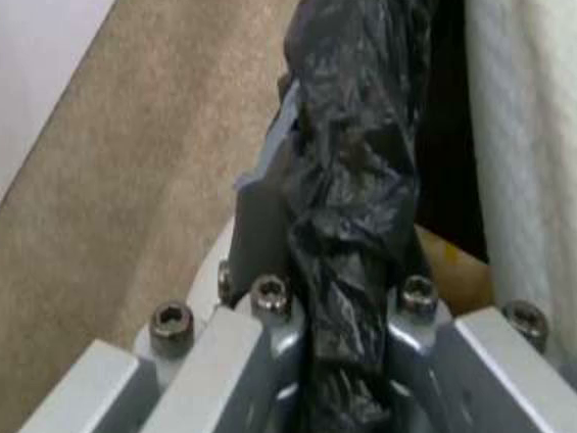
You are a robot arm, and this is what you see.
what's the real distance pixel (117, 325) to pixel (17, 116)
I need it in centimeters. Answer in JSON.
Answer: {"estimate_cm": 17.0}
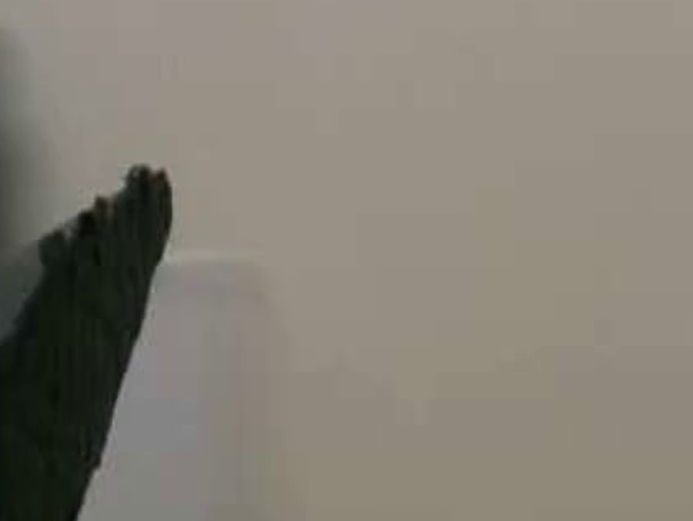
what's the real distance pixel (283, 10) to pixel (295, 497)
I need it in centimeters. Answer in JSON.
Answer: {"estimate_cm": 44.7}
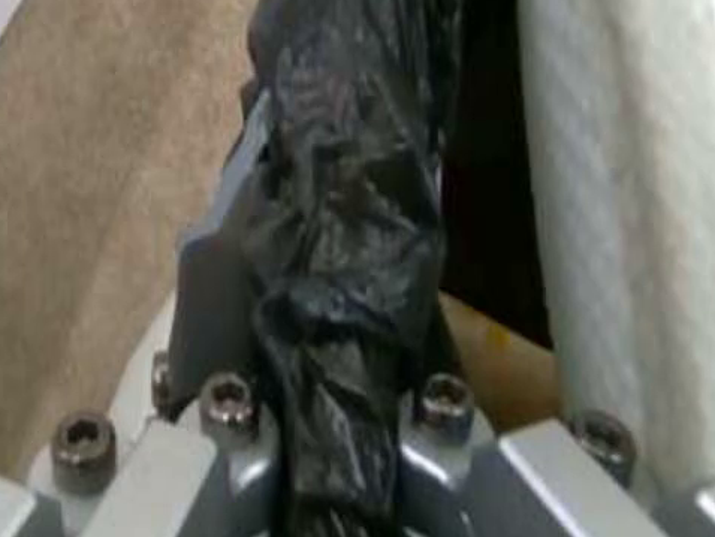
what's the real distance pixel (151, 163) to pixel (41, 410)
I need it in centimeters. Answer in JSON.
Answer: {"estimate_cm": 17.6}
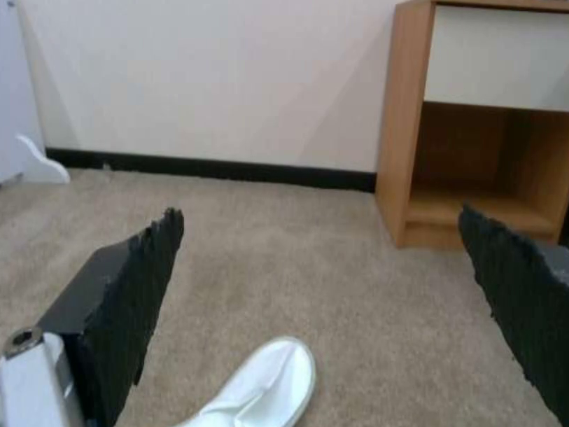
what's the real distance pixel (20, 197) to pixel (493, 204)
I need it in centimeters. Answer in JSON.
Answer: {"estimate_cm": 131.0}
